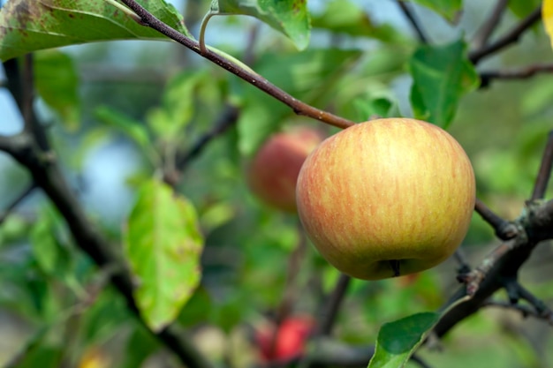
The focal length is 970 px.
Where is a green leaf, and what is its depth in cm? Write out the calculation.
Position in the image: (163, 252)
Edge pixels: (160, 182), (163, 326)
Size in pixels = sqrt((163 - 160)^2 + (326 - 182)^2) = 144 px
Physical size ≈ 7.7 cm
Distance = focal length * physical size / size in pixels = 970 * 7.7 / 144 = 51.9 cm
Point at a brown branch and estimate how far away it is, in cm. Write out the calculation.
Position in the image: (501, 263)
Edge pixels: (437, 335), (552, 199)
Size in pixels = sqrt((552 - 437)^2 + (335 - 199)^2) = 178 px
Physical size ≈ 7.0 cm
Distance = focal length * physical size / size in pixels = 970 * 7.0 / 178 = 38.1 cm
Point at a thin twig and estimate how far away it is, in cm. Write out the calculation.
Position in the image: (506, 37)
Edge pixels: (471, 61), (541, 13)
Size in pixels = sqrt((541 - 471)^2 + (61 - 13)^2) = 85 px
Physical size ≈ 4.5 cm
Distance = focal length * physical size / size in pixels = 970 * 4.5 / 85 = 51.4 cm
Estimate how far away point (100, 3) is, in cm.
35.1
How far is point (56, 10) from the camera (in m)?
0.352
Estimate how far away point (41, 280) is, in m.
0.604
